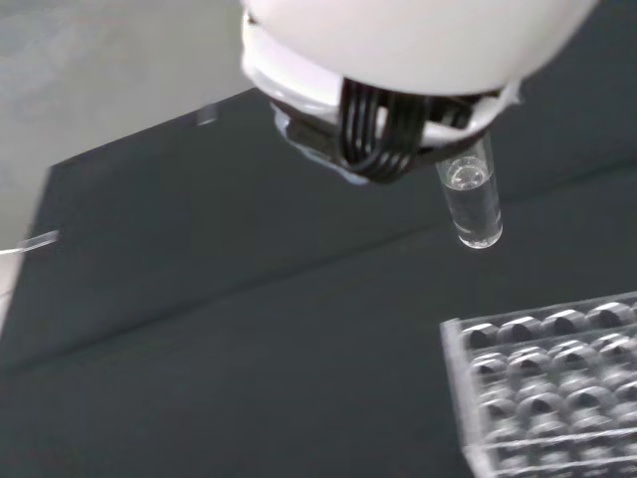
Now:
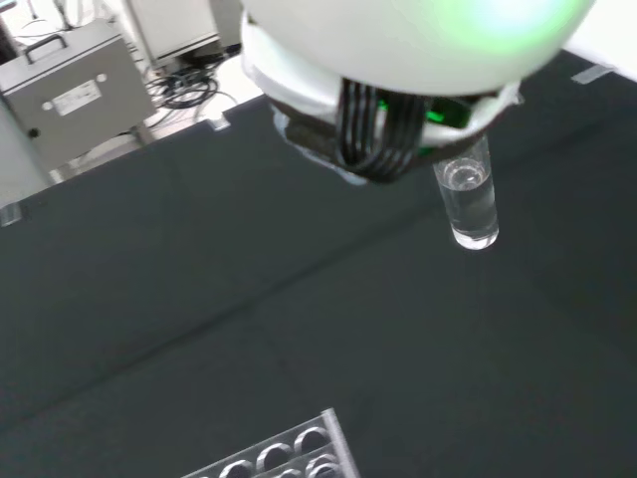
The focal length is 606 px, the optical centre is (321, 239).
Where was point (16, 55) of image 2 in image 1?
out of view
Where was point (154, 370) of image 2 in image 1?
[603, 189]
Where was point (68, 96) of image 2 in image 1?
out of view
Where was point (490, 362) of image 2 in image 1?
out of view
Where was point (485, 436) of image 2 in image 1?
out of view
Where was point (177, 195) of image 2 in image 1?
[601, 20]
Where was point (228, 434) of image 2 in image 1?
out of view
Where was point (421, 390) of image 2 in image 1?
out of view
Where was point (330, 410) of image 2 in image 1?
out of view
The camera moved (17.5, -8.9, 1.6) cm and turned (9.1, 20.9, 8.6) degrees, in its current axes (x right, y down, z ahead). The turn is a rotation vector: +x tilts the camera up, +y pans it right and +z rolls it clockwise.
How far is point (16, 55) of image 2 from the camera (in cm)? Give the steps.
Same point in image 1: out of view, so can't triangulate
Estimated depth ≈ 193.1 cm
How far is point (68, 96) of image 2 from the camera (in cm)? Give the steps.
Same point in image 1: out of view, so can't triangulate
Estimated depth ≈ 177.5 cm
